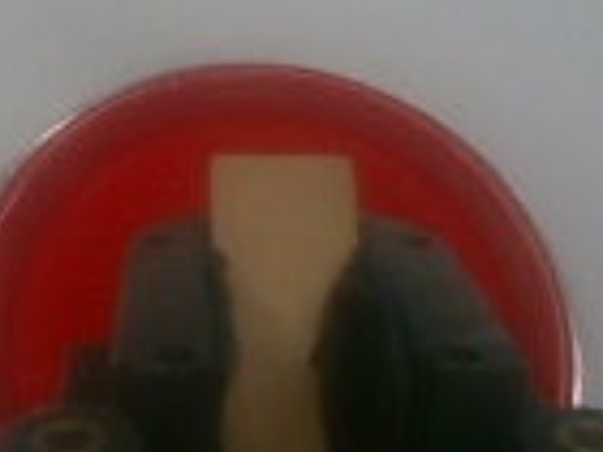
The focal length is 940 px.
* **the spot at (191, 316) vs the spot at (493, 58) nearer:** the spot at (191, 316)
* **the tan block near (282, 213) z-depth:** 4 inches
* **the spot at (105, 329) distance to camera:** 4 inches
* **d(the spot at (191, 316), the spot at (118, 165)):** 2 inches
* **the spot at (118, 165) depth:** 5 inches
